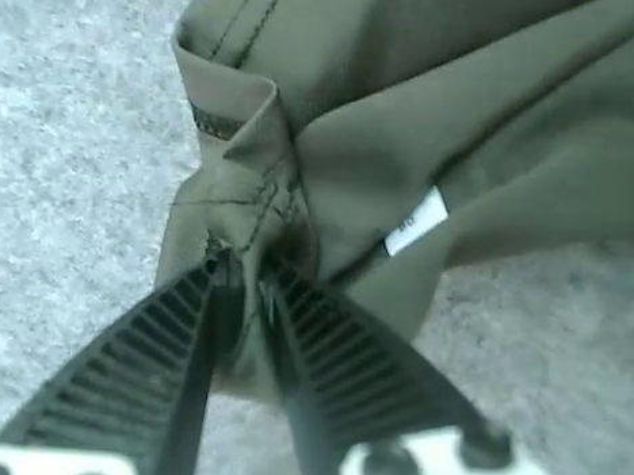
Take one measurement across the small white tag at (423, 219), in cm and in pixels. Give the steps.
True span ≈ 1.8 cm
Edge pixels: (389, 256), (442, 200)
Span in pixels = √((442 − 389)² + (256 − 200)²) = 77 px
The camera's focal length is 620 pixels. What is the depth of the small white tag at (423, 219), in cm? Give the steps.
Depth = focal length × true span ÷ span in pixels = 620 × 1.8 ÷ 77 = 14.5 cm
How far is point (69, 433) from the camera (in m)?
0.081
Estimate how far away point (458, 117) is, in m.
0.135
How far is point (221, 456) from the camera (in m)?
0.184
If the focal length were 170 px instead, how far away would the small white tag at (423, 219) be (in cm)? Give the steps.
Depth = focal length × true span ÷ span in pixels = 170 × 1.8 ÷ 77 = 4.0 cm
